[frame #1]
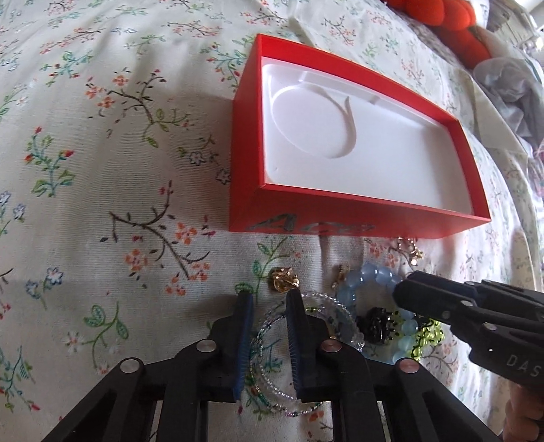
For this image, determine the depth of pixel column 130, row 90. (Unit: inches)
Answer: 4.8 inches
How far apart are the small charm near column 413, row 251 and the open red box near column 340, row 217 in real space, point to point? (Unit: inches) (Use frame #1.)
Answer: 3.8 inches
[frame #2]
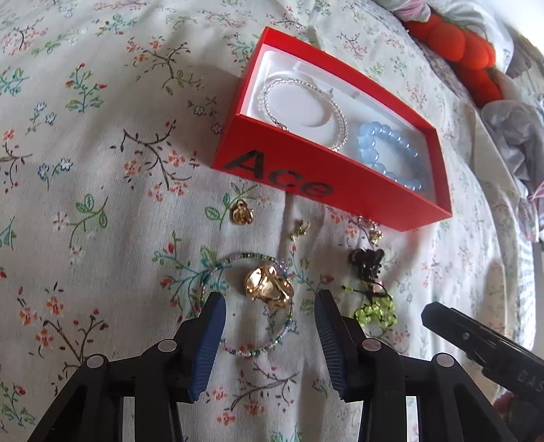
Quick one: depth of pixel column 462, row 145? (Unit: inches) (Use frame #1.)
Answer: 6.1 inches
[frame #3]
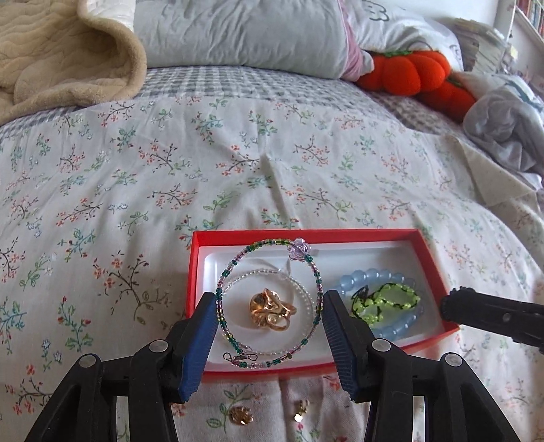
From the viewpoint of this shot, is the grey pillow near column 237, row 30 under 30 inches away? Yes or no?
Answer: yes
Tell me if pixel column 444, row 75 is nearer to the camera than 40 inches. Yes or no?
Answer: yes
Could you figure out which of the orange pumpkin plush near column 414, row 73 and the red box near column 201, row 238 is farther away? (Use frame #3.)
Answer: the orange pumpkin plush
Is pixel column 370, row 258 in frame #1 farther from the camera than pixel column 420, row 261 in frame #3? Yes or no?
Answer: no
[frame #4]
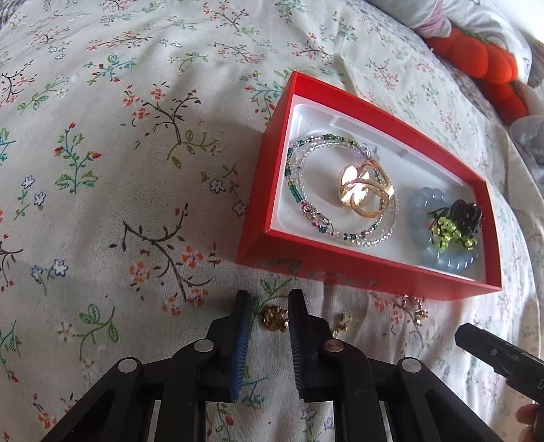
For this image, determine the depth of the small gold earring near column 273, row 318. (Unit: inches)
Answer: 5.0 inches
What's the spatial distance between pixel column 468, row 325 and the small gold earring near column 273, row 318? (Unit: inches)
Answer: 5.7 inches
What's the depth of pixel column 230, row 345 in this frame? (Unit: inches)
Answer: 3.1 inches
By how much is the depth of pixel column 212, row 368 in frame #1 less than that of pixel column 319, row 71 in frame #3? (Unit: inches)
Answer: 19.6 inches
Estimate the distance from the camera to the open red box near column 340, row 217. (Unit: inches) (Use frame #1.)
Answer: 4.5 inches
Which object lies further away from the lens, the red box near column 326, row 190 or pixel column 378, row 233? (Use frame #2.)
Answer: pixel column 378, row 233
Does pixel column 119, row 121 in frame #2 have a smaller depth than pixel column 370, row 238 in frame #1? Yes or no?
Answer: yes
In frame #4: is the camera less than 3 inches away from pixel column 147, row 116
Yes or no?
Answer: no
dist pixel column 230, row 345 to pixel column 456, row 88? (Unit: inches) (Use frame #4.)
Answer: 21.3 inches
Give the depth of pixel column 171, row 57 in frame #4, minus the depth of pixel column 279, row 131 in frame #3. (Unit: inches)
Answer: -7.9 inches
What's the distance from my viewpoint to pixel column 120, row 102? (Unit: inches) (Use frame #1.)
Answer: 4.6 inches
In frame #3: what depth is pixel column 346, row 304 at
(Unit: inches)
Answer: 6.1 inches
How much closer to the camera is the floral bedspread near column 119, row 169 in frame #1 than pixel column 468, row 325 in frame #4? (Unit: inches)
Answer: 0.9 inches
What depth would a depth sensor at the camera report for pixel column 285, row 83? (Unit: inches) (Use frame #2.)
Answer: 6.0 inches
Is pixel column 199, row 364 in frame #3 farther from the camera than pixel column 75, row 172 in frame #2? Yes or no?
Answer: no
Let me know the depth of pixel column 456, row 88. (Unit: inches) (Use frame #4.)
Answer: 12.7 inches
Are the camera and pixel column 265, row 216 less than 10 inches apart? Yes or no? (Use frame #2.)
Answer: yes
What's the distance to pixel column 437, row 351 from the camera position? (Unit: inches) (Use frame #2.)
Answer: 8.1 inches
